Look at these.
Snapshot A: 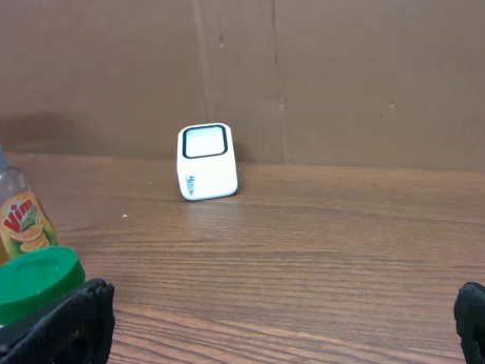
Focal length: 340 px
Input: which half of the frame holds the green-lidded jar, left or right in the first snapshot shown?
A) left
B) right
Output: A
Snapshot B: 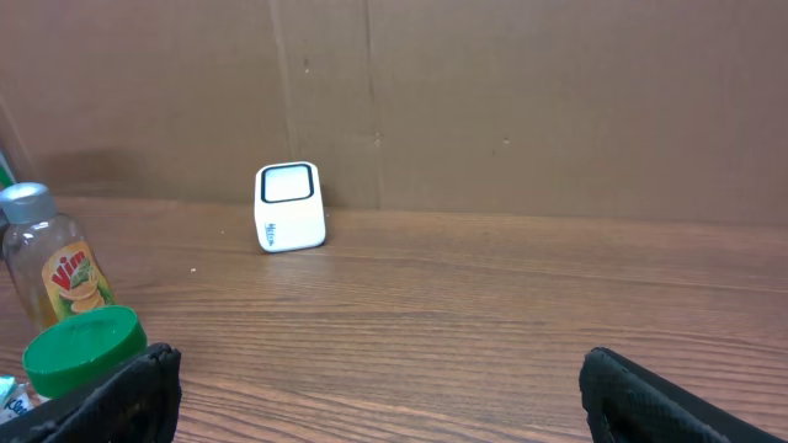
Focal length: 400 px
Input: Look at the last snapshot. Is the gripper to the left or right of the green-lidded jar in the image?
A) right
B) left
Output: A
